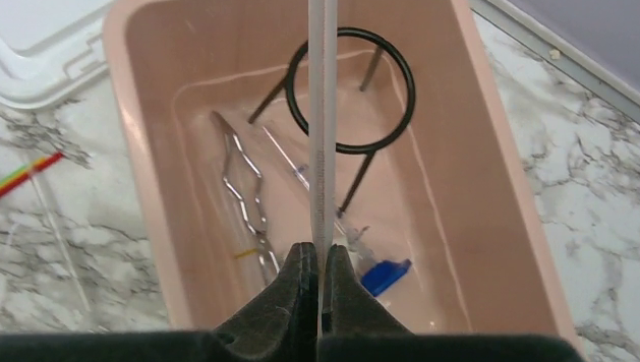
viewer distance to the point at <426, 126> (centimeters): 34.3
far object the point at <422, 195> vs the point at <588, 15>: point at <588, 15>
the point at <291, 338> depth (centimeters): 7.4
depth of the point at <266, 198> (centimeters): 37.3
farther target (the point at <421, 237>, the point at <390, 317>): point at <421, 237>
